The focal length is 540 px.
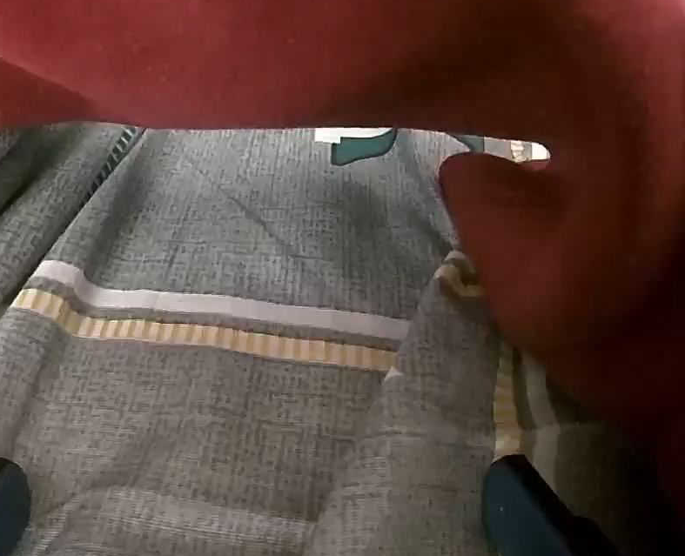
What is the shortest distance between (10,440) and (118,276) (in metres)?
0.05

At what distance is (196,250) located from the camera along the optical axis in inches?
5.69

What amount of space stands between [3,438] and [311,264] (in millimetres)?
90

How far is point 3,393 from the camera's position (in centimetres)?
10.1

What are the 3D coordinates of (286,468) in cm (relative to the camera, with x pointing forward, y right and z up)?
(10.6, -1.1, -3.9)

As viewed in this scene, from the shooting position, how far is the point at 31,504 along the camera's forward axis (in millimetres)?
90

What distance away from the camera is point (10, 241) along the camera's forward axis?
120mm

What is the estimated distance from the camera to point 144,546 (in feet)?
0.29

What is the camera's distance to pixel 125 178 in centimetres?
15.3

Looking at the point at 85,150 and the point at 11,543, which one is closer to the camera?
the point at 11,543

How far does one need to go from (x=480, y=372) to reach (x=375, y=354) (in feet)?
0.08

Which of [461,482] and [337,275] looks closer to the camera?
[461,482]

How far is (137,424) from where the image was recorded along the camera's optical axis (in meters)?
0.11

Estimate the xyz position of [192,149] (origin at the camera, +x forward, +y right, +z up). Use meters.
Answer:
(0.177, -0.051, 0.045)

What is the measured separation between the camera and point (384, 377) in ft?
0.40

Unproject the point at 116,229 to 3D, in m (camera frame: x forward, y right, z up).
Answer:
(0.142, -0.064, 0.014)

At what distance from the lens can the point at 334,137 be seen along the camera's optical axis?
0.631ft

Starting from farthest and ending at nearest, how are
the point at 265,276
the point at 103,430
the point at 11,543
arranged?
the point at 265,276 → the point at 103,430 → the point at 11,543

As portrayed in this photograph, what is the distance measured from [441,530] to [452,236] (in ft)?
0.29

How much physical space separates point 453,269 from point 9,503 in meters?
0.12

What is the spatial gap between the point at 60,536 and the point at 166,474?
26 mm

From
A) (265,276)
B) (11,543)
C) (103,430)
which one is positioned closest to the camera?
(11,543)
